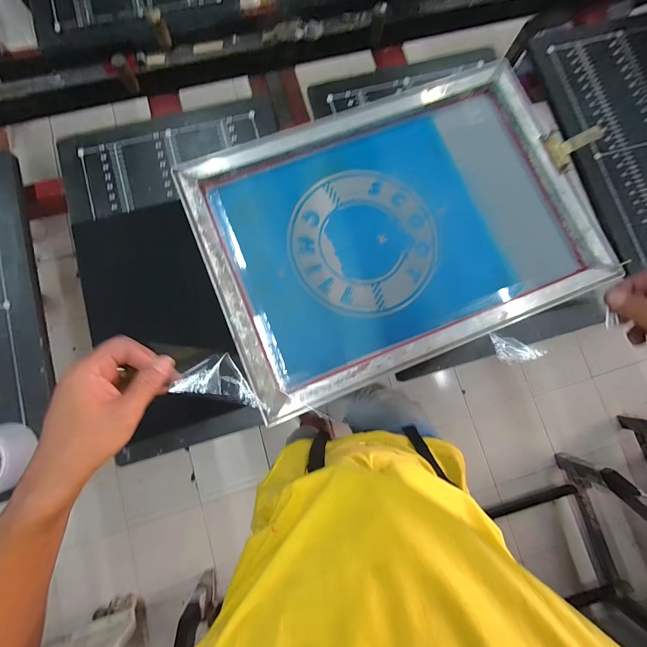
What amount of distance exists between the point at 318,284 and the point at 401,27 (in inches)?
23.04

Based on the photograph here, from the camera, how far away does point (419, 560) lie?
0.675 ft

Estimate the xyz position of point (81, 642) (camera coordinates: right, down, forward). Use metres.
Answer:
(-0.915, 1.208, 1.130)

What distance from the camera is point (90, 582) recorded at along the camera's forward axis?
4.161 feet

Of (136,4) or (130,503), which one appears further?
(130,503)

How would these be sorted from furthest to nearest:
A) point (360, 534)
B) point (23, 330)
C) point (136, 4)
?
point (136, 4)
point (23, 330)
point (360, 534)

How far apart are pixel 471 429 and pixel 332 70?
145.9cm

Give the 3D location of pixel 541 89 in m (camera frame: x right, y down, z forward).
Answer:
(0.471, -0.506, 0.644)

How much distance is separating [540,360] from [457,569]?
1670mm

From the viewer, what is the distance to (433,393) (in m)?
1.512

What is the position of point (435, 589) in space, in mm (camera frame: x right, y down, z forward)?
(71, 170, 190)

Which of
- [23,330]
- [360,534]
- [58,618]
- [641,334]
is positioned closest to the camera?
[360,534]

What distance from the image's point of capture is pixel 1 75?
559 millimetres

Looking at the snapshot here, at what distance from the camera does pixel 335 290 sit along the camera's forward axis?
0.526m

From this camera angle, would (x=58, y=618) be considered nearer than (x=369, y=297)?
No

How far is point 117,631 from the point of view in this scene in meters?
1.098

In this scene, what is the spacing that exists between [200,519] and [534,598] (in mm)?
1454

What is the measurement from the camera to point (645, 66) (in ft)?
2.111

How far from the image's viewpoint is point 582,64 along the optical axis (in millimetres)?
635

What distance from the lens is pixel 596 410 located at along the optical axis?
1455 millimetres

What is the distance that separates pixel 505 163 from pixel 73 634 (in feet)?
7.035

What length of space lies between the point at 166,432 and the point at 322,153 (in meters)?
0.555

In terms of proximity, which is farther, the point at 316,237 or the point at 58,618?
the point at 58,618
